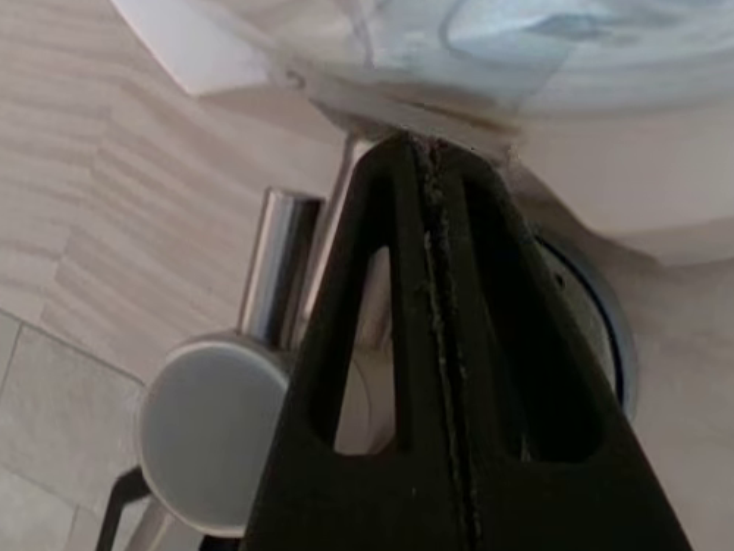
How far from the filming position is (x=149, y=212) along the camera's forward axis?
16.84 inches

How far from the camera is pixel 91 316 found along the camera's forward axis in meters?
0.44

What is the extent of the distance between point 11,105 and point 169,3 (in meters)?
0.35

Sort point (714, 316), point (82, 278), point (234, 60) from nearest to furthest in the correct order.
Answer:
point (234, 60)
point (714, 316)
point (82, 278)

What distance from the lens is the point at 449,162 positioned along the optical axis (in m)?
0.12

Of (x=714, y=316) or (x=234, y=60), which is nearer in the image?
(x=234, y=60)

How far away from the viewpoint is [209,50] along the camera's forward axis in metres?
0.14

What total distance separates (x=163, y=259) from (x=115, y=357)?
5.2 cm

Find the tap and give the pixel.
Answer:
[215, 407]

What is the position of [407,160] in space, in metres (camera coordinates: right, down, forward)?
(0.005, -0.014, 0.115)

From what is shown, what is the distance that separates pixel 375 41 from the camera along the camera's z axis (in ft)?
0.42

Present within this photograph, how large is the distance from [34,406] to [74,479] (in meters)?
0.12

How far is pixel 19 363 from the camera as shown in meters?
1.36

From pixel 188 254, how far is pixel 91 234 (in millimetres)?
54

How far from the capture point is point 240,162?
0.41 m

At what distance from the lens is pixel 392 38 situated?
12.8 centimetres

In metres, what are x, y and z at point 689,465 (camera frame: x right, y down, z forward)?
(0.116, 0.068, 0.351)
